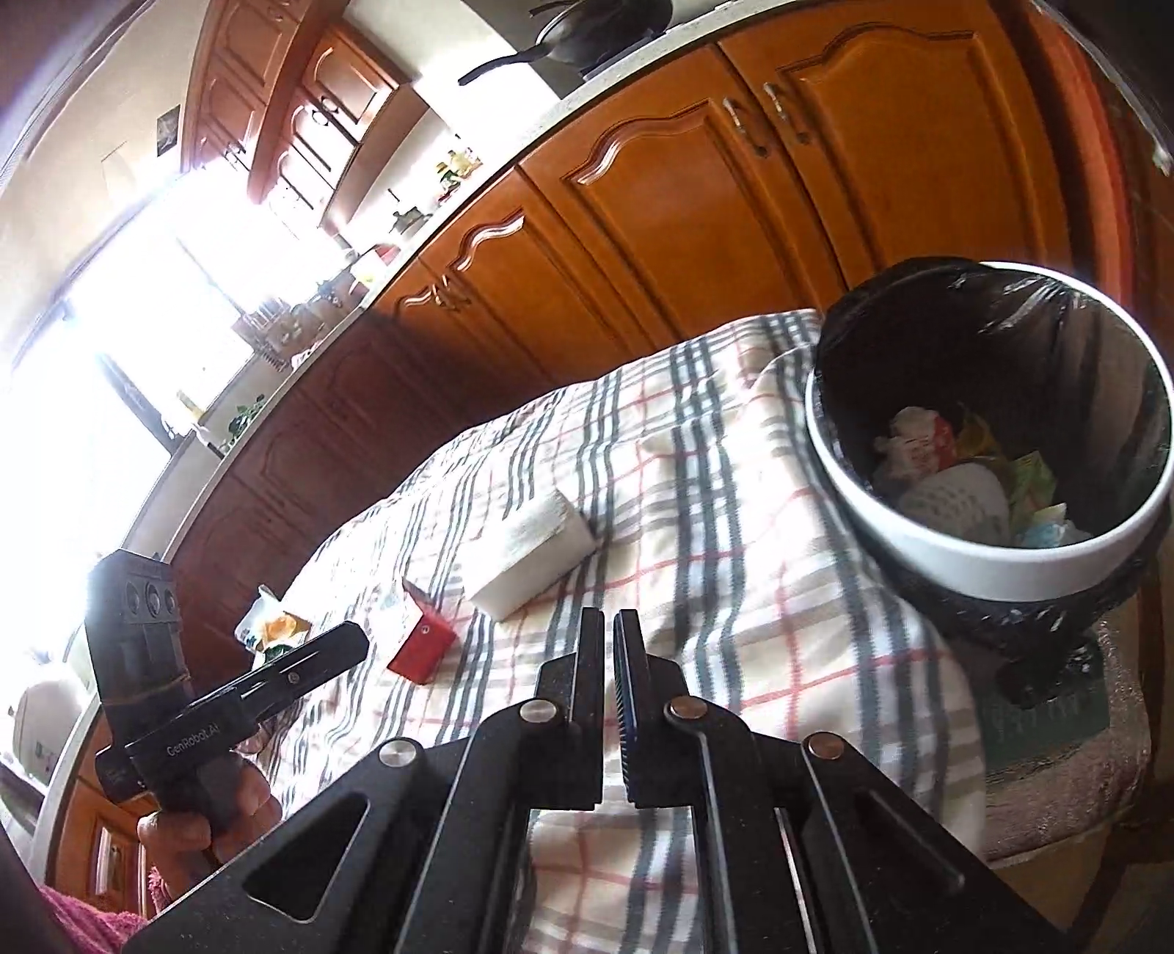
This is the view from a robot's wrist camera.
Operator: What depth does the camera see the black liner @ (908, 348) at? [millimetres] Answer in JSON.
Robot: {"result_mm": 200}
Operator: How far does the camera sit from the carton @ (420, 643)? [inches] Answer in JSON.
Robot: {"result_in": 10.4}
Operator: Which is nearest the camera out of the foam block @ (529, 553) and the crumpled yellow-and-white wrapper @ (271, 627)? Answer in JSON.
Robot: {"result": "foam block"}
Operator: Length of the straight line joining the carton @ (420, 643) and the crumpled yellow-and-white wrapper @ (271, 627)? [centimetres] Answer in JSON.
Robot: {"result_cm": 34.9}
